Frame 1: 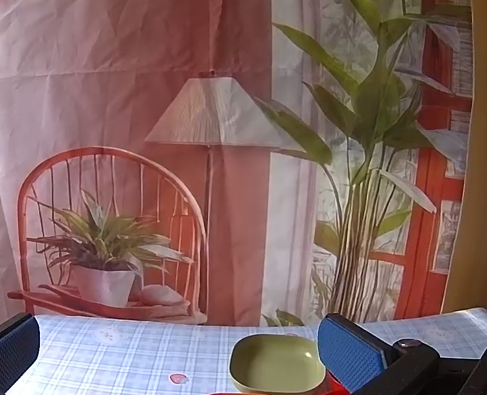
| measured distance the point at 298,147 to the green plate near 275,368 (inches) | 14.4 |
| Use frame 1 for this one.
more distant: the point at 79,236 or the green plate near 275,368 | point at 79,236 |
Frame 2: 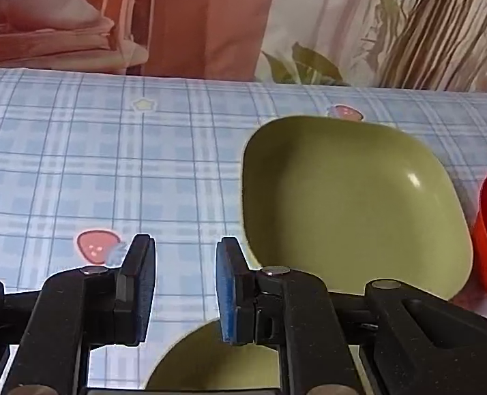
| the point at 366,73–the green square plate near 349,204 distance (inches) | 9.1 |
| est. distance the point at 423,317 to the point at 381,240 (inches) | 9.1 |
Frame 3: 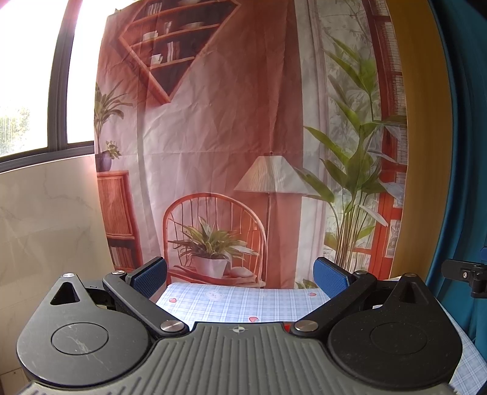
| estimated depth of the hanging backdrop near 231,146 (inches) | 27.8 |
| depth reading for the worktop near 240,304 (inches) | 25.4 |
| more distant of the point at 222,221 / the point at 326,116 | point at 222,221 |
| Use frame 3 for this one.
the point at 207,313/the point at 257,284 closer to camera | point at 207,313 |
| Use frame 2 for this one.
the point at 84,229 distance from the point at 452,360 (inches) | 9.6 |
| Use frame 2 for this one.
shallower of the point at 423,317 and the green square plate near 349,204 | point at 423,317 |
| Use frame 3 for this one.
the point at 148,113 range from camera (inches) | 28.5 |
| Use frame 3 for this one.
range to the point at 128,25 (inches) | 24.8 |
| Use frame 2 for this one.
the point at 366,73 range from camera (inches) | 20.2 |
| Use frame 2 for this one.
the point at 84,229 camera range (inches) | 11.1 |
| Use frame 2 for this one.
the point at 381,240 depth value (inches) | 12.4 |
